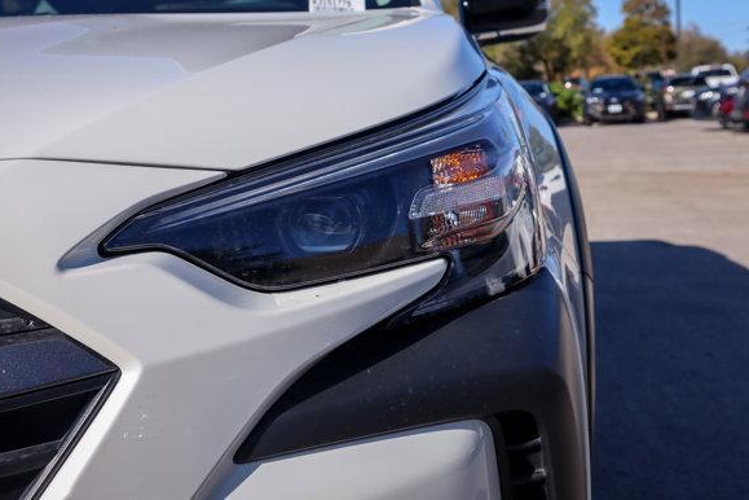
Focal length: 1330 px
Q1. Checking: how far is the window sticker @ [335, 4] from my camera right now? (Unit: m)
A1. 3.038 metres

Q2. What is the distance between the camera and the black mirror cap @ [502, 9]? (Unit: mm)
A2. 3201 millimetres

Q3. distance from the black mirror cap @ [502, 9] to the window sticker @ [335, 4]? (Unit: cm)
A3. 43.5 centimetres

